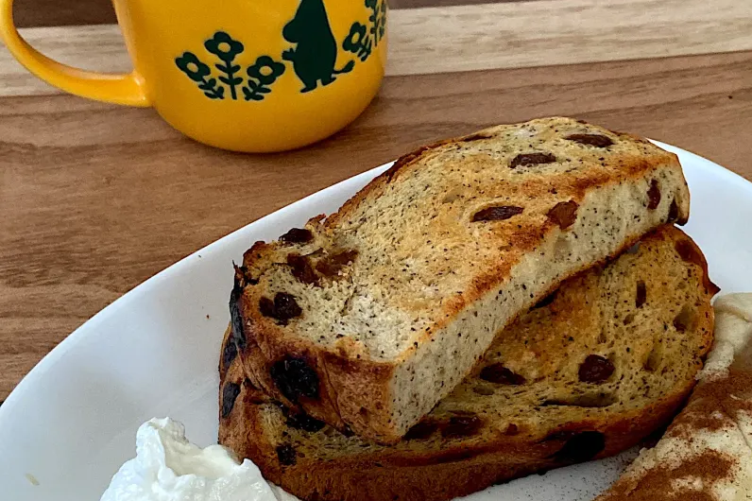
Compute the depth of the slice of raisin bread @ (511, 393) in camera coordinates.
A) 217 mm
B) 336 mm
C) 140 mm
B) 336 mm
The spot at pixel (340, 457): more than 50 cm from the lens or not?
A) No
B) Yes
A) No
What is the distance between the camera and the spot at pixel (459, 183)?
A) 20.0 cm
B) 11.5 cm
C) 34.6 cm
C) 34.6 cm
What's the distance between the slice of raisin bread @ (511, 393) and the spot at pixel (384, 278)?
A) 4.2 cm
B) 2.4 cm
A) 4.2 cm
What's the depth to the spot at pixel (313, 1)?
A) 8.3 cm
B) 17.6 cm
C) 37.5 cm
C) 37.5 cm
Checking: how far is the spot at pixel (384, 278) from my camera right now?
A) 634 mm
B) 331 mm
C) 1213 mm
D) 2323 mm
B) 331 mm
